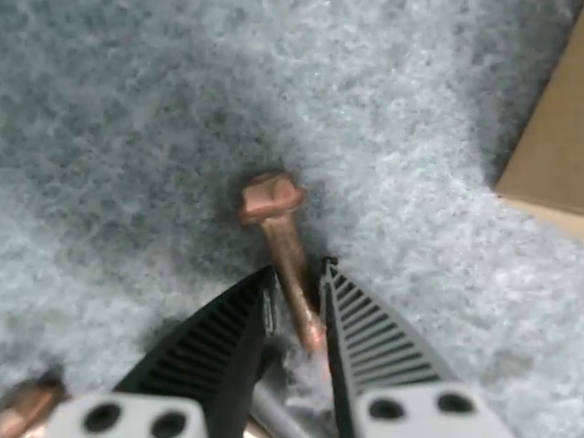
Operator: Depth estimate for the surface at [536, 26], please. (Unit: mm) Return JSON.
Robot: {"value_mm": 122}
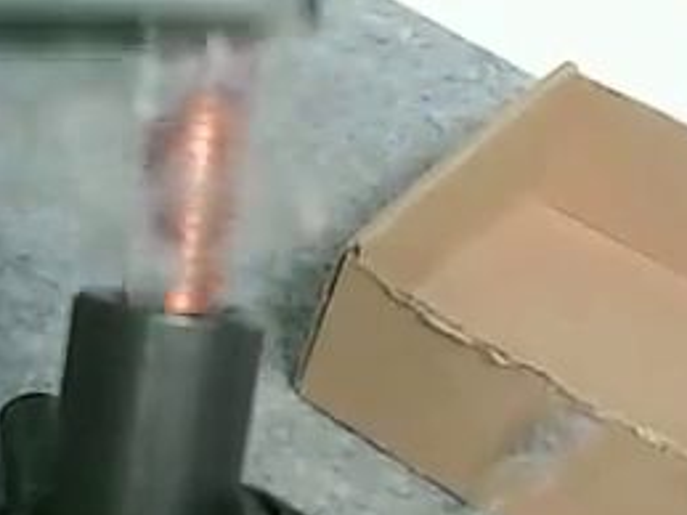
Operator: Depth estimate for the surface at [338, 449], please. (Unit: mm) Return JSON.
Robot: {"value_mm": 305}
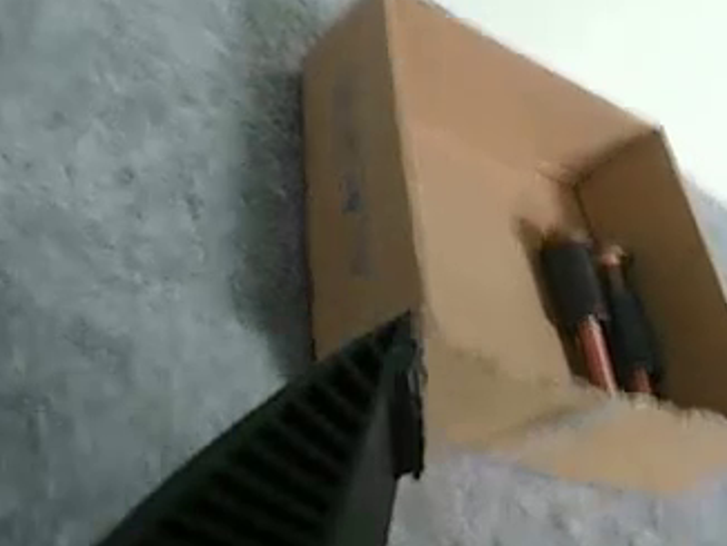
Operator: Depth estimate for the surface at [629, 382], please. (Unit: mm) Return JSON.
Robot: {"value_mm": 363}
